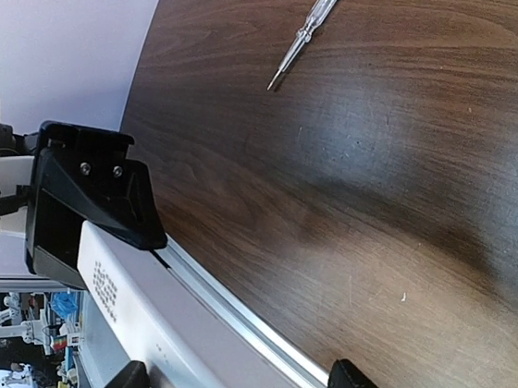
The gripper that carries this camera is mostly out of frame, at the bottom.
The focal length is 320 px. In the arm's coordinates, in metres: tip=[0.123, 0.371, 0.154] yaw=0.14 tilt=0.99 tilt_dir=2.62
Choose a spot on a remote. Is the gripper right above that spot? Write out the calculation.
Remote: at (170, 330)
Spot straight below the gripper: (240, 379)
Gap right in the image ≈ -0.006 m
Gap up in the image ≈ 0.020 m
Image right, in the arm's axes = (cos(yaw), sin(yaw)) = (cos(0.14), sin(0.14)) = (0.990, 0.140)
Image up, in the arm's axes = (-sin(yaw), cos(yaw)) = (-0.140, 0.990)
Move = gap right · image right + gap up · image up = -0.006 · (0.990, 0.140) + 0.020 · (-0.140, 0.990) = (-0.009, 0.019) m
Goal = tip + move = (0.123, 0.371) + (-0.009, 0.019) = (0.114, 0.390) m
Distance to move = √((-0.009)² + 0.019²) = 0.021 m
Lined up (within 0.02 m)? 0.021 ≥ 0.02, so no
